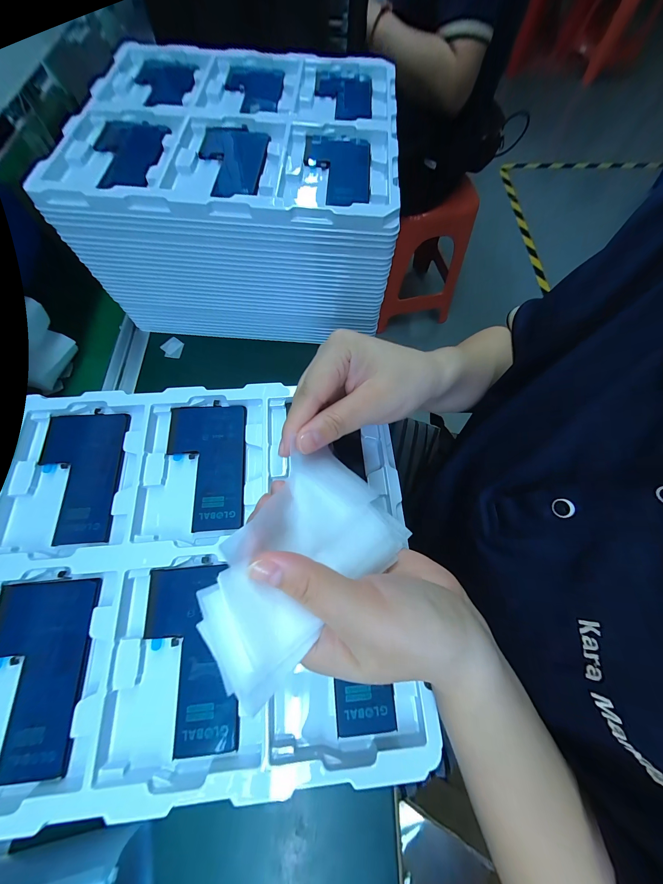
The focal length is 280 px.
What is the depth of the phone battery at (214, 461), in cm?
24.0
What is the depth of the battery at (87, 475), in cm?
23.3
